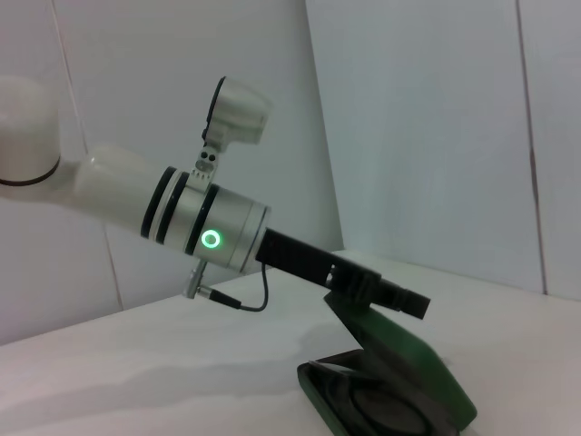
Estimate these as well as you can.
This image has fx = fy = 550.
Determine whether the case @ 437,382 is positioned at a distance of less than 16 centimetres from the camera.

no

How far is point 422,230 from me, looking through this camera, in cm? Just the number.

70.6

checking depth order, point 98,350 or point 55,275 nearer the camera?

point 98,350

